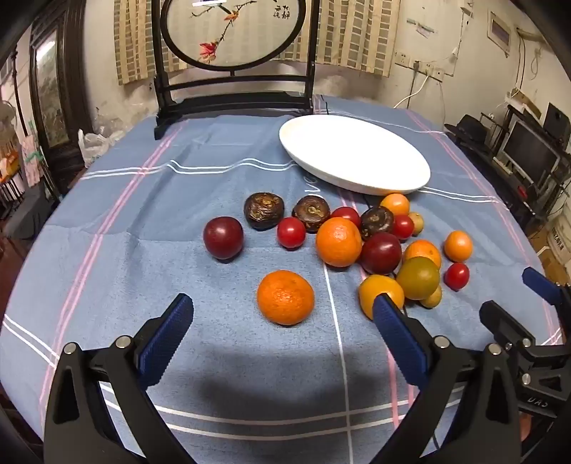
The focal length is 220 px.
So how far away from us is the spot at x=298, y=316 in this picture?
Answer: Around 15.0 cm
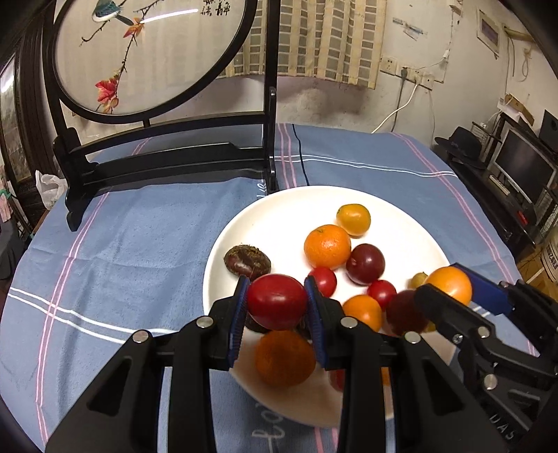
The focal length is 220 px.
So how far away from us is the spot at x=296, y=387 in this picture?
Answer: Around 12.8 cm
